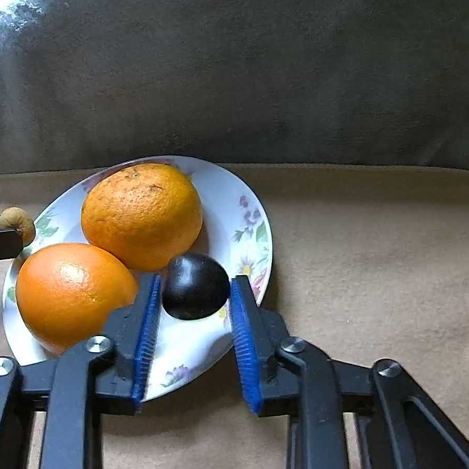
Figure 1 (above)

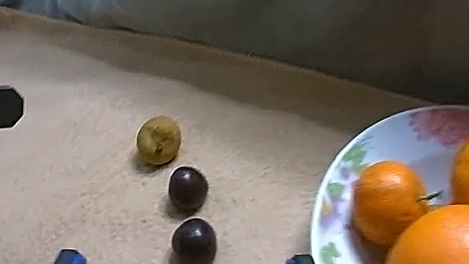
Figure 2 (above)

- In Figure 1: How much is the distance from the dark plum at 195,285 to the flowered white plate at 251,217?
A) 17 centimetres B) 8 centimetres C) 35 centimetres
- B
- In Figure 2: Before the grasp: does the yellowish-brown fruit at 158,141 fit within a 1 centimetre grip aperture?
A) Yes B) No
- B
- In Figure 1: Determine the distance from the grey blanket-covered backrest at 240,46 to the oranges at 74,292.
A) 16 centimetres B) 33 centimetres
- A
